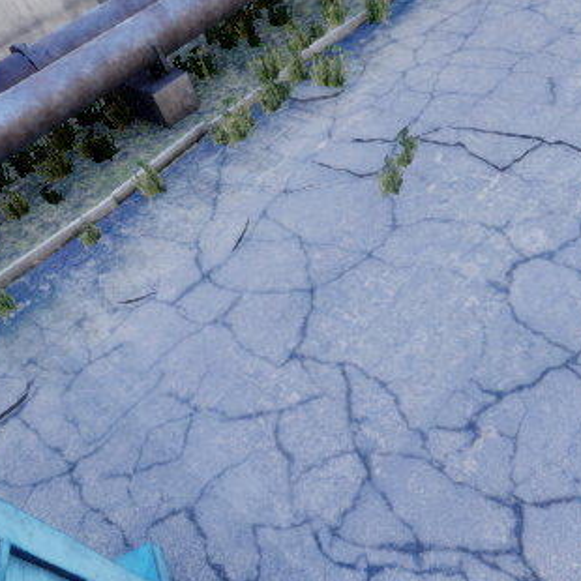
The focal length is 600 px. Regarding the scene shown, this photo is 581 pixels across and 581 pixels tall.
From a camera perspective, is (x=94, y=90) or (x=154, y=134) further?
(x=154, y=134)

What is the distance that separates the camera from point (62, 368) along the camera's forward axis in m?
5.45

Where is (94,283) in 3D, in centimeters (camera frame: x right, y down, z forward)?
(-192, -8, 612)

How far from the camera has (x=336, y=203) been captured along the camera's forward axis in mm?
5916

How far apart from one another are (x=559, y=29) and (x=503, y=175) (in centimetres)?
284

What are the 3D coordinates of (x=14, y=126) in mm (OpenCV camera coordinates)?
(-2911, -1758, 6563)

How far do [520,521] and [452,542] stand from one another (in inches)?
16.4

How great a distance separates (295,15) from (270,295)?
587cm

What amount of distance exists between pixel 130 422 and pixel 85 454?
388mm

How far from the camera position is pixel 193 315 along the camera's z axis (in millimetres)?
5423

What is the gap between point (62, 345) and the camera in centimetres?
564

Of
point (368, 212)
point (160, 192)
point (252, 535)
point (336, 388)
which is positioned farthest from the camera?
point (160, 192)

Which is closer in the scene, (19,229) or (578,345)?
(578,345)

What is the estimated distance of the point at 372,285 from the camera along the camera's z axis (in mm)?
5056

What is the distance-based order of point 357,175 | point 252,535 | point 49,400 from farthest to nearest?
1. point 357,175
2. point 49,400
3. point 252,535

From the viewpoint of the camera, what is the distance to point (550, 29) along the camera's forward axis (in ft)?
23.0

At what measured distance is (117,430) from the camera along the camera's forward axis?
4.82 metres

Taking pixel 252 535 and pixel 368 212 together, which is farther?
pixel 368 212

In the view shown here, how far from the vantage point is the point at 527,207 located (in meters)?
5.15

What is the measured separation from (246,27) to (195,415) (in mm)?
6607

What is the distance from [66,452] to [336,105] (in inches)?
188

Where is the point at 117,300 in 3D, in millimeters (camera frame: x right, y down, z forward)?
(-1598, 85, 5764)

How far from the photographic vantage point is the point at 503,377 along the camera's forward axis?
4.14 meters
